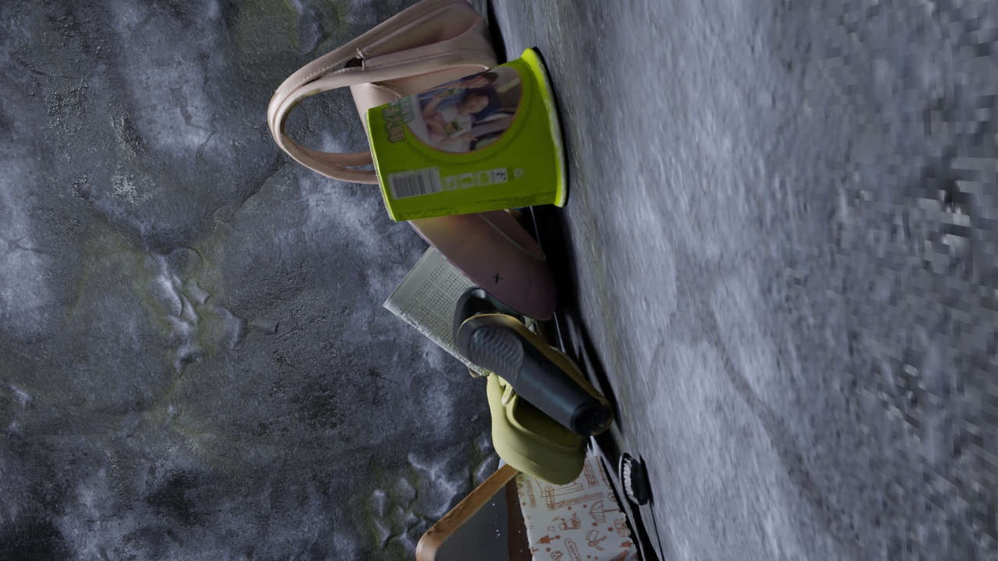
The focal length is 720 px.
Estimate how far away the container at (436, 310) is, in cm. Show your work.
Edges: (387, 298), (488, 373)
True span ≈ 11.7 cm
Span in pixels = √((488 − 387)² + (373 − 298)²) = 126 px
Distance from the camera = focal length × true span ÷ span in pixels = 720 × 11.7 ÷ 126 = 66.9 cm
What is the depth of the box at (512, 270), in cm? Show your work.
Edges: (521, 211), (522, 314)
True span ≈ 10.8 cm
Span in pixels = √((522 − 521)² + (314 − 211)²) = 103 px
Distance from the camera = focal length × true span ÷ span in pixels = 720 × 10.8 ÷ 103 = 75.5 cm
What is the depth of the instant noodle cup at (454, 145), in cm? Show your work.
Edges: (374, 167), (560, 124)
True span ≈ 13.3 cm
Span in pixels = √((560 − 374)² + (167 − 124)²) = 191 px
Distance from the camera = focal length × true span ÷ span in pixels = 720 × 13.3 ÷ 191 = 50.1 cm
